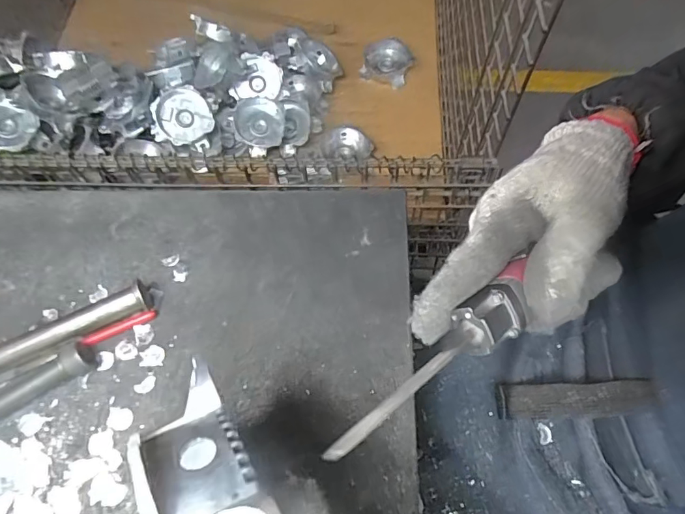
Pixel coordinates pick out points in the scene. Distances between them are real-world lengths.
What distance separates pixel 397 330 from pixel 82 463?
0.247 metres

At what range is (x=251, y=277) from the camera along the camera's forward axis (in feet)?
1.260

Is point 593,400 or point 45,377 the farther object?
point 45,377

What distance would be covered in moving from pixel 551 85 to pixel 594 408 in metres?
1.362

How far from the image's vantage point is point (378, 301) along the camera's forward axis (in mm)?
367

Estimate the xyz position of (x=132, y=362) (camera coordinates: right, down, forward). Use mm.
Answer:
(-162, 81, 360)

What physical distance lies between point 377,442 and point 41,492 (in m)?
0.237

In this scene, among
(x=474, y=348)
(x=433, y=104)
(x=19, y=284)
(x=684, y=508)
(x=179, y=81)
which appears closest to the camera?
(x=474, y=348)

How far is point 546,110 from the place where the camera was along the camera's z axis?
1466 mm

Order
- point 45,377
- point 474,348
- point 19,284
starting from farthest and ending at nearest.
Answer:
point 19,284, point 45,377, point 474,348

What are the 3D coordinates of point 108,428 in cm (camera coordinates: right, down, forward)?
(-17.1, 12.5, 34.2)

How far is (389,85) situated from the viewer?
1272 mm

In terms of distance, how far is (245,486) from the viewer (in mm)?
182

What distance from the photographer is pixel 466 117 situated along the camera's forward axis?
0.928 m

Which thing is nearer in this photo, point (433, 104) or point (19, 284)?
point (19, 284)

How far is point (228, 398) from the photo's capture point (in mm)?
346

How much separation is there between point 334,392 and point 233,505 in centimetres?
17.1

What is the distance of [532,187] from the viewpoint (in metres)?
0.261

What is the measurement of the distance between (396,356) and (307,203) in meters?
0.153

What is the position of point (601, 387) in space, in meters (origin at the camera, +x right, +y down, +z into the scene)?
(0.177, 0.089, 0.310)

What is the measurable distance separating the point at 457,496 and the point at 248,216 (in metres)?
0.292

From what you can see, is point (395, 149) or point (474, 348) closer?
point (474, 348)

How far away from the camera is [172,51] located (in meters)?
1.206
